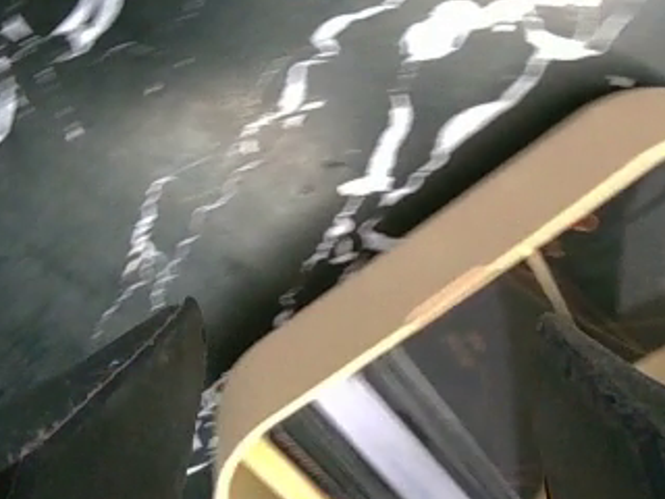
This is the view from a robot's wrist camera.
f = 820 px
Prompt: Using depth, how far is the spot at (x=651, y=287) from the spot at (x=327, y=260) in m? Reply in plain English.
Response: They're about 0.103 metres apart.

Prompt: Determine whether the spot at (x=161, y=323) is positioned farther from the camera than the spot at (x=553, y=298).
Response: No.

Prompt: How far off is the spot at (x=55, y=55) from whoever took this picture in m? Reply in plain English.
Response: I'd estimate 0.203 metres.

